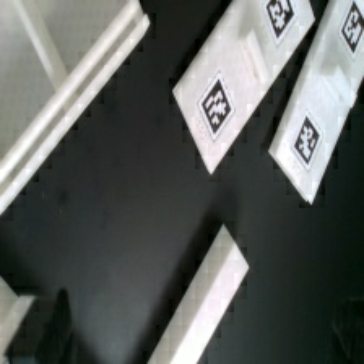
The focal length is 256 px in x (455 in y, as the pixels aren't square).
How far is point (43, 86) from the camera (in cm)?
20.8
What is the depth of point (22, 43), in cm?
20.1
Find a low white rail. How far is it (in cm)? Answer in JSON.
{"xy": [211, 301], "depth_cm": 22.9}
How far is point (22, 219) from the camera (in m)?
0.22
